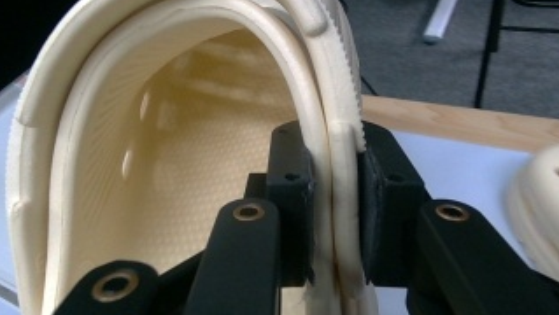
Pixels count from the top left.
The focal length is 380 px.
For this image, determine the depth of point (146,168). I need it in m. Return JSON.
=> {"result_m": 0.17}
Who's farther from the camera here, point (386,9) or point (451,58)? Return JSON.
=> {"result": "point (386,9)"}
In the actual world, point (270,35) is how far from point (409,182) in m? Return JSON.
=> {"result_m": 0.05}
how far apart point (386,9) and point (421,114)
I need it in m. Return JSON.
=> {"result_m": 1.47}
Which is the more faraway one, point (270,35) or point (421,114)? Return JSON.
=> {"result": "point (421,114)"}
